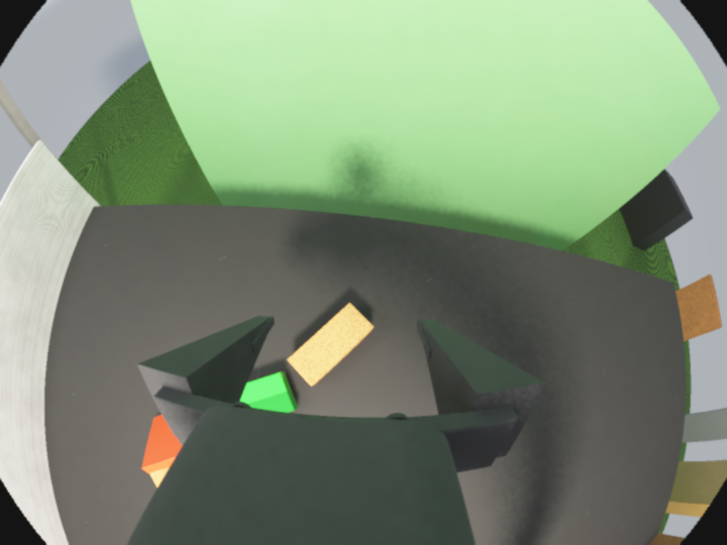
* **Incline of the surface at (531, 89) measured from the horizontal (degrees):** 90 deg
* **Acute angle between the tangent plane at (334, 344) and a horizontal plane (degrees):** 0 deg
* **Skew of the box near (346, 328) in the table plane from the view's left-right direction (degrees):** 45 deg
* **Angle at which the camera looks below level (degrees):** 67 deg
